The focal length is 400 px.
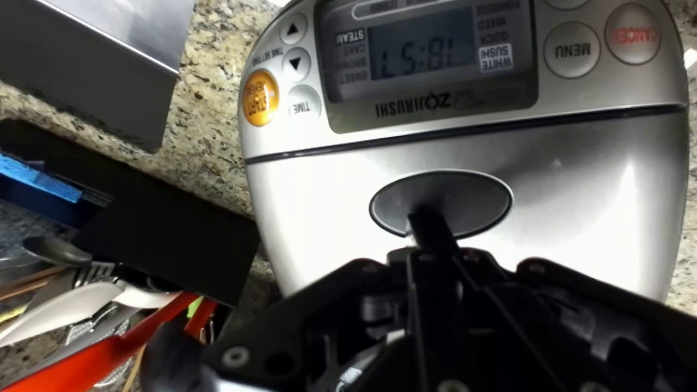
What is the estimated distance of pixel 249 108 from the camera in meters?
0.19

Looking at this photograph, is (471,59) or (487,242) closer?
(471,59)

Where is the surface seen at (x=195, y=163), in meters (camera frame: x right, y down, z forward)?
(-0.171, -0.037, 0.437)

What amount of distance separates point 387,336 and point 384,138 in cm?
7.8

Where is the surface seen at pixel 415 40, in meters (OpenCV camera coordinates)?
(0.026, -0.063, 0.161)

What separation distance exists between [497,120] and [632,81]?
5.0cm

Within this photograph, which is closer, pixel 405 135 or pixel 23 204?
pixel 405 135

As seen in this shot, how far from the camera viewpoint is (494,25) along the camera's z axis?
0.507 ft

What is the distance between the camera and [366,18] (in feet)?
0.54

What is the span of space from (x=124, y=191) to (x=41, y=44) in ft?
0.51

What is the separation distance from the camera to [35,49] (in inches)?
15.16

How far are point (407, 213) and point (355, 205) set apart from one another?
0.077ft

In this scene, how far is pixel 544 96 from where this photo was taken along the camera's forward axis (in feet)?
0.50

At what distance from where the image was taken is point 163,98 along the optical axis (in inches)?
15.50

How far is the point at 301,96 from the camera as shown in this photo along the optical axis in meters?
0.17

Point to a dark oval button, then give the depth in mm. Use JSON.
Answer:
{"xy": [474, 199], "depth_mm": 168}

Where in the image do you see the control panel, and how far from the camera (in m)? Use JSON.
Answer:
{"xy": [425, 60], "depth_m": 0.160}

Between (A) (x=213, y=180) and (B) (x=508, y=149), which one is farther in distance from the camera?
(A) (x=213, y=180)

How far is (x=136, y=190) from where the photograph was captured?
0.43 metres
